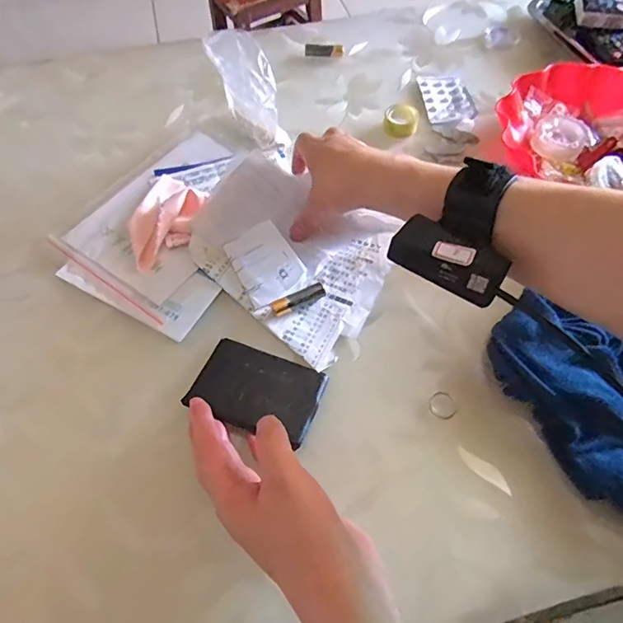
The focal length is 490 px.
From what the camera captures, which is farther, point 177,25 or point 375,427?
point 177,25

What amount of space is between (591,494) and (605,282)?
0.536ft

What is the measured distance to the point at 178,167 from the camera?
1.664ft

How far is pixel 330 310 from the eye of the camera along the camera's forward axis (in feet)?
1.38

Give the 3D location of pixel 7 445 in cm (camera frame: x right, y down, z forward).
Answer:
(-22.1, 9.7, 35.2)

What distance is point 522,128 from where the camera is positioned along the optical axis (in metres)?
0.54

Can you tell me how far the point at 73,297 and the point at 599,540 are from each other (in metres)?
0.45

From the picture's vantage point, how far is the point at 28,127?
0.54 m

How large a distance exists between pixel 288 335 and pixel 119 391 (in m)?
0.14

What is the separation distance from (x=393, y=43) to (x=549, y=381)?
501 millimetres

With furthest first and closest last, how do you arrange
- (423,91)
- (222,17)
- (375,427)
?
(222,17) → (423,91) → (375,427)

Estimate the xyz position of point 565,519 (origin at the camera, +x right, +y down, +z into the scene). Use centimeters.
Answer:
(17.5, 14.3, 33.4)

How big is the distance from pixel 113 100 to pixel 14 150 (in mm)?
131

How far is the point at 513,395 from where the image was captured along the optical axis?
37.0 centimetres

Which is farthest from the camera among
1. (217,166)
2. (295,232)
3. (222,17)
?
(222,17)

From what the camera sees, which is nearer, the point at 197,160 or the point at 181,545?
the point at 181,545

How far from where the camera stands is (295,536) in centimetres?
23.9

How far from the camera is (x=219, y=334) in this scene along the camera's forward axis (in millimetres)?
404

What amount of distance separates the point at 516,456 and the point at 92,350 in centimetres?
34.0

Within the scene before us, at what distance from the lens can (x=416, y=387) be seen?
383 millimetres

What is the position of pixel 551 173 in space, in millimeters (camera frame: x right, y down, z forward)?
(241, -139, 487)

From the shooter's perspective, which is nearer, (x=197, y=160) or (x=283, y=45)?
(x=197, y=160)

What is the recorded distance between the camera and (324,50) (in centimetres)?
61.3
